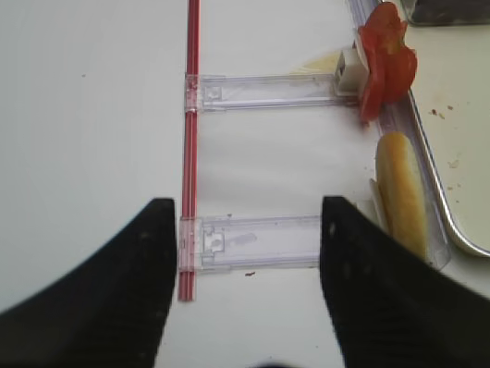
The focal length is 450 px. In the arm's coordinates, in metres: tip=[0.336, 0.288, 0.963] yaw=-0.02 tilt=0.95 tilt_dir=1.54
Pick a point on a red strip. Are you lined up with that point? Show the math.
Red strip: at (186, 291)
Where the gripper would land, going straight down: (240, 343)
Error right in the picture ≈ -0.038 m
Error up in the picture ≈ 0.033 m
Picture right, in the arm's axes = (cos(yaw), sin(yaw)) = (cos(-0.02), sin(-0.02)) = (1.000, -0.020)
Picture up, in the arm's axes = (-sin(yaw), cos(yaw)) = (0.020, 1.000)
Move = error right · picture right + error up · picture up = -0.038 · (1.000, -0.020) + 0.033 · (0.020, 1.000) = (-0.037, 0.034) m
Goal = tip + move = (0.336, 0.288) + (-0.037, 0.034) = (0.299, 0.322) m
Length of the move = √((-0.037)² + 0.034²) = 0.050 m
Lined up (within 0.02 m)? 0.050 ≥ 0.02, so no
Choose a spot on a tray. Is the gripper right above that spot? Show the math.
Tray: at (476, 90)
Where the gripper would land, going straight down: (240, 343)
Error right in the picture ≈ 0.210 m
Error up in the picture ≈ 0.202 m
Picture right, in the arm's axes = (cos(yaw), sin(yaw)) = (cos(-0.02), sin(-0.02)) = (1.000, -0.020)
Picture up, in the arm's axes = (-sin(yaw), cos(yaw)) = (0.020, 1.000)
Move = error right · picture right + error up · picture up = 0.210 · (1.000, -0.020) + 0.202 · (0.020, 1.000) = (0.214, 0.198) m
Goal = tip + move = (0.336, 0.288) + (0.214, 0.198) = (0.550, 0.486) m
Length of the move = √(0.214² + 0.198²) = 0.292 m
Lined up (within 0.02 m)? 0.292 ≥ 0.02, so no
